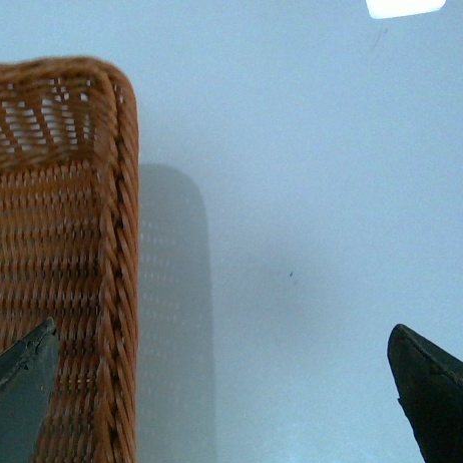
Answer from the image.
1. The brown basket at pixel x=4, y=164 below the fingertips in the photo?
no
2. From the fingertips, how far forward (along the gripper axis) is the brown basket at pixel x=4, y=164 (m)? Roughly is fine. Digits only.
0.17
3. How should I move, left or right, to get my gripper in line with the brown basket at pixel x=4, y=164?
left
